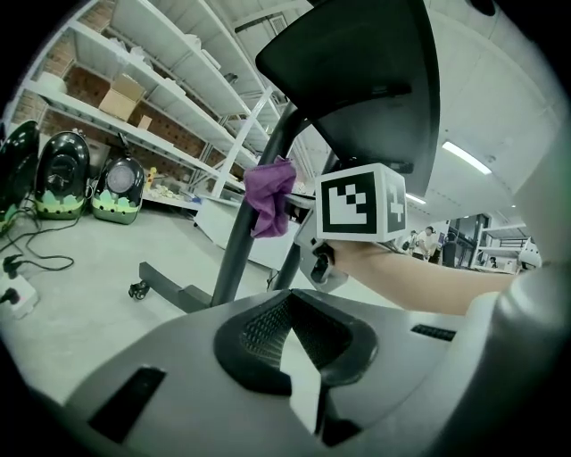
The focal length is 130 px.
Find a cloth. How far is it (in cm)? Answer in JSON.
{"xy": [268, 196], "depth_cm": 22.1}
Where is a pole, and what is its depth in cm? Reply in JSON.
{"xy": [246, 233], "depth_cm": 24.8}
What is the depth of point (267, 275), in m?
0.836
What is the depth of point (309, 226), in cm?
15.0
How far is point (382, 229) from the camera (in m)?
0.092
